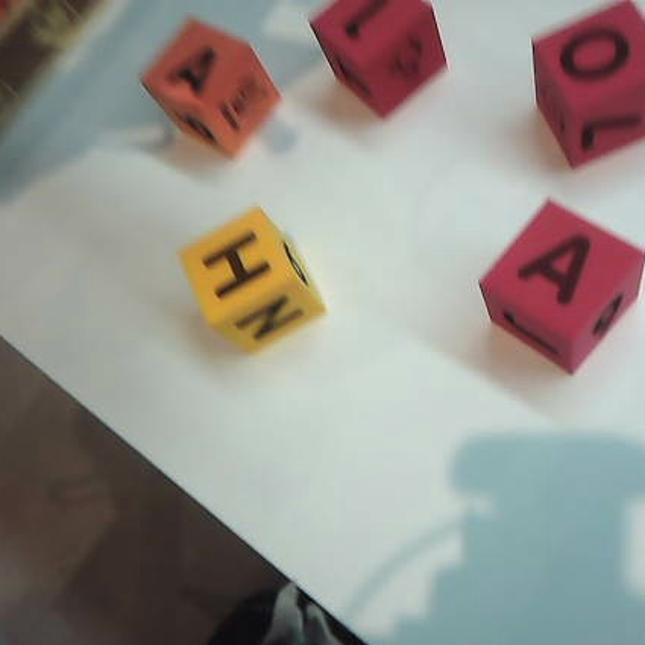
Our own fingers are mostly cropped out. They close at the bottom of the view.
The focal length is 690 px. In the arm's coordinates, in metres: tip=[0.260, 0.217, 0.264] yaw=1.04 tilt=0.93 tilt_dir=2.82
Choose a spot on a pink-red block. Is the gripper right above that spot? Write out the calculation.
Pink-red block: at (565, 280)
Going straight down, the gripper lands at: (494, 624)
Offset right in the picture ≈ 0.042 m
Offset up in the picture ≈ 0.140 m
Picture right, in the arm's axes = (cos(yaw), sin(yaw)) = (cos(1.04), sin(1.04)) = (0.506, 0.862)
Picture up, in the arm's axes = (-sin(yaw), cos(yaw)) = (-0.862, 0.506)
Move = offset right · picture right + offset up · picture up = 0.042 · (0.506, 0.862) + 0.140 · (-0.862, 0.506) = (-0.099, 0.107) m
Target = tip + move = (0.260, 0.217) + (-0.099, 0.107) = (0.161, 0.324) m
Distance to move = √((-0.099)² + 0.107²) = 0.146 m
Lined up (within 0.02 m)? 0.146 ≥ 0.02, so no
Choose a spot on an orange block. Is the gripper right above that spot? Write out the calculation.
Orange block: at (208, 79)
Going straight down, the gripper lands at: (494, 624)
Offset right in the picture ≈ -0.142 m
Offset up in the picture ≈ 0.285 m
Picture right, in the arm's axes = (cos(yaw), sin(yaw)) = (cos(1.04), sin(1.04)) = (0.506, 0.862)
Picture up, in the arm's axes = (-sin(yaw), cos(yaw)) = (-0.862, 0.506)
Move = offset right · picture right + offset up · picture up = -0.142 · (0.506, 0.862) + 0.285 · (-0.862, 0.506) = (-0.318, 0.022) m
Target = tip + move = (0.260, 0.217) + (-0.318, 0.022) = (-0.058, 0.239) m
Distance to move = √((-0.318)² + 0.022²) = 0.319 m
Lined up (within 0.02 m)? 0.319 ≥ 0.02, so no
